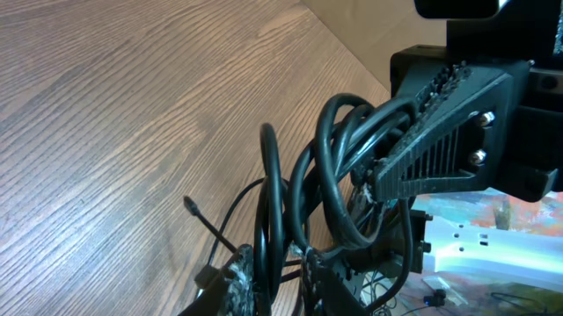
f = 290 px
**Question:** Estimate how far the spot at <18, 68> lies from the spot at <411, 296> in the physical scene. I need it in inches.
**Answer:** 72.6 inches

**Question:** If I drew a straight line from the spot at <201, 253> to the spot at <50, 104>, how long would it be, in inches?
**Answer:** 10.7 inches

**Question:** Q: distance between the spot at <234, 295> and the spot at <76, 26>, in inches?
**Answer:** 19.9 inches

